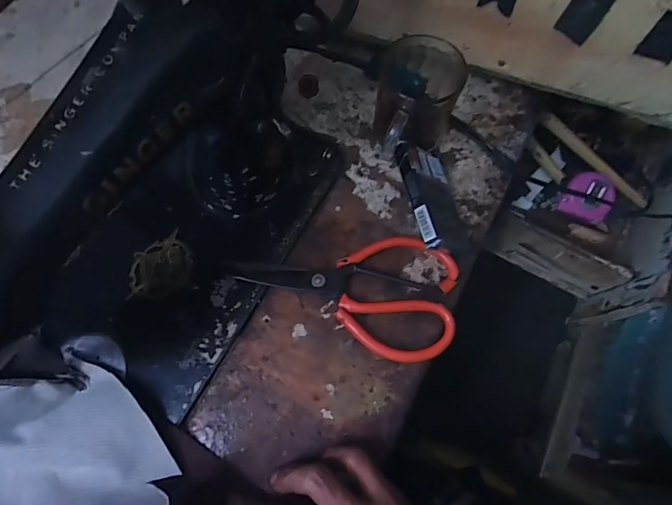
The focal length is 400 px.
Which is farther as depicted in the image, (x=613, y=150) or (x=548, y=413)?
(x=548, y=413)

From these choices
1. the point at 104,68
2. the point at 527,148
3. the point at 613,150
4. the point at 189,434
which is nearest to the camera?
the point at 104,68

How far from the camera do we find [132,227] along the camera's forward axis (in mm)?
367

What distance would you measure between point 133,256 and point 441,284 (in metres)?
0.273

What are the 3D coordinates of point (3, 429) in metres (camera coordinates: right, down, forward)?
(-0.223, 0.118, 0.269)

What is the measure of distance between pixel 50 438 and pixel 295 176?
280 millimetres

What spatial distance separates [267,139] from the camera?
320 millimetres

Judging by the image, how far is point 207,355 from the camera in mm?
332

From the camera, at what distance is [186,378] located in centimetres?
32.4

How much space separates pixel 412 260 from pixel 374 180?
0.088 meters

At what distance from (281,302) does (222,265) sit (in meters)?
0.063

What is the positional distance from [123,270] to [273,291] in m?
0.134

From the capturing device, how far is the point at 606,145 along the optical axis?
1.785ft

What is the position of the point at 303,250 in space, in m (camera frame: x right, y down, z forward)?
(-0.029, -0.002, 0.366)

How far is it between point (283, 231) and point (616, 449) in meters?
0.581

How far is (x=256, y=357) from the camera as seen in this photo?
331 mm

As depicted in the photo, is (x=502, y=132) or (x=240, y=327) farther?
(x=502, y=132)

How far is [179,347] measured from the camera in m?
0.334

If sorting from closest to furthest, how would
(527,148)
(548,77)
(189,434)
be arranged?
(189,434) → (548,77) → (527,148)

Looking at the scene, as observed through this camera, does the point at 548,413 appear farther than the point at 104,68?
Yes

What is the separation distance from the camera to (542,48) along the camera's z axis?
14.54 inches

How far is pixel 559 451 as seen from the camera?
2.059ft

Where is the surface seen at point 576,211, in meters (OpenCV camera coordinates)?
(0.284, -0.049, 0.472)
